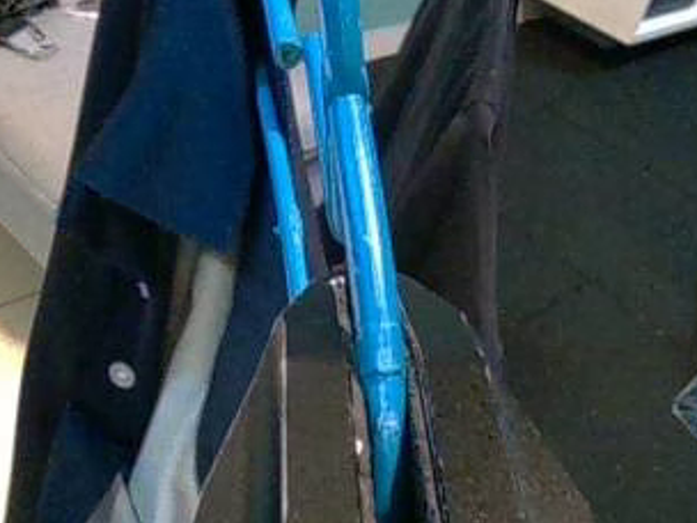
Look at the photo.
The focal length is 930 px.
| estimated depth of point (533, 464) (inches) | 3.0 |
| point (411, 455) depth from viewpoint (inches) | 3.0 |
| camera range to point (276, 489) (inches) | 2.9 |
| point (267, 453) distance from viewpoint (inches) | 3.0 |
| point (301, 450) depth (inches) | 2.9 |
| estimated depth of point (457, 354) (inches) | 3.3 |
| range to point (384, 301) (inches) | 3.3 |
| line length point (384, 301) to point (276, 489) (inches) | 0.8 |
